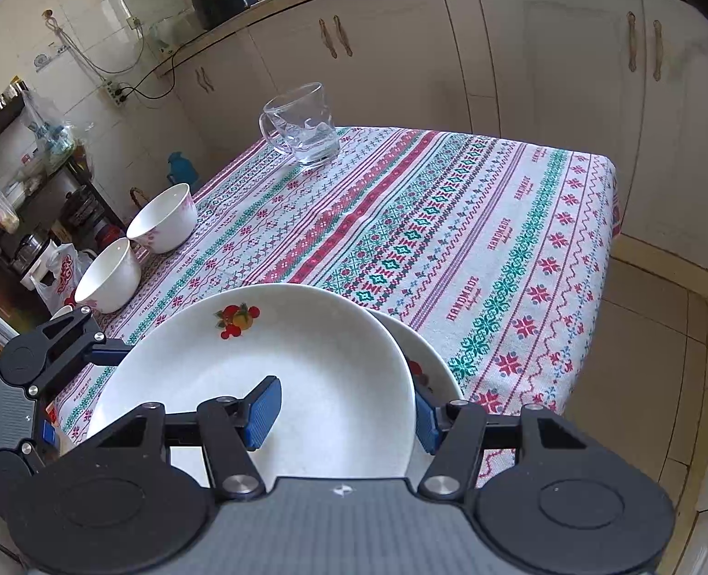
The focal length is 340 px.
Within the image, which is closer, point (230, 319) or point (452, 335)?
point (230, 319)

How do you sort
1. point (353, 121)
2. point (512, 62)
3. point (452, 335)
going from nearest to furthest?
point (452, 335)
point (512, 62)
point (353, 121)

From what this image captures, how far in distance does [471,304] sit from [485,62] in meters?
0.75

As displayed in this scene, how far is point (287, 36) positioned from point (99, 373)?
43.81 inches

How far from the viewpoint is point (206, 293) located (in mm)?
326

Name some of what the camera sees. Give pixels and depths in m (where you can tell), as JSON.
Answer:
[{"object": "glass mug", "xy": [304, 126]}, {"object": "tablecloth", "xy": [446, 213], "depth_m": 0.293}]

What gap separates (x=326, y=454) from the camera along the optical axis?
134 millimetres

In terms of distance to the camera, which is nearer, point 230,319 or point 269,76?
point 230,319

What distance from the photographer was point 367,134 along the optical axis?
445 mm

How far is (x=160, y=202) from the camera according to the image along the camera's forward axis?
17.25 inches

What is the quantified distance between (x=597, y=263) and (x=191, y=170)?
5.980ft

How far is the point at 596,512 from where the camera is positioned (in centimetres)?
3.9

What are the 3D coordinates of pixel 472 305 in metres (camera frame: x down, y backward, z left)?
(0.011, -0.223, -0.081)

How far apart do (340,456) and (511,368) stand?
116mm

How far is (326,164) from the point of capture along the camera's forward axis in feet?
1.40

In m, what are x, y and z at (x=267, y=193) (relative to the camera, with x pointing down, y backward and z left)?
(-0.124, -0.424, 0.112)

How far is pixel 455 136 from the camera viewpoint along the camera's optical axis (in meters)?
0.38

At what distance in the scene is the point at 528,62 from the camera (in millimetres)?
590
